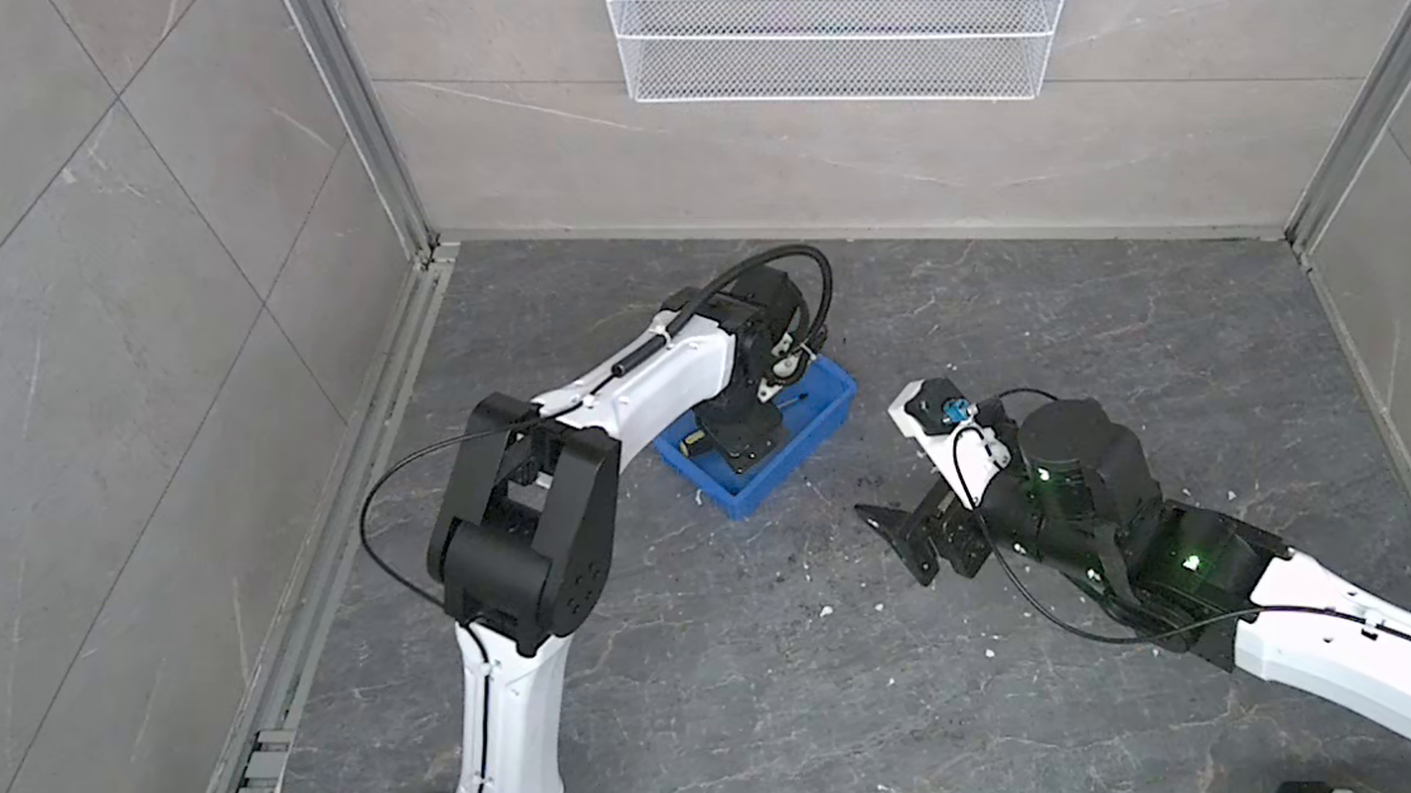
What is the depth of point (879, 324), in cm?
114.3
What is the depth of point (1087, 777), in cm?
81.1
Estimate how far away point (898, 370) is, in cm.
109.6
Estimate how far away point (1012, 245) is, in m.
1.226
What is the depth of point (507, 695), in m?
0.578
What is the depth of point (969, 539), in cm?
66.6
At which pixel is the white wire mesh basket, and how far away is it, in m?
(748, 3), 0.929 m
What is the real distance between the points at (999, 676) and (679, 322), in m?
0.465
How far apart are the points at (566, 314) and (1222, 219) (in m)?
0.883
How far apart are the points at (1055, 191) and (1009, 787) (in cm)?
71.9
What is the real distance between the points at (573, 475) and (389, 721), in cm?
48.9
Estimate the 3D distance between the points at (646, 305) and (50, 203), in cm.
60.1
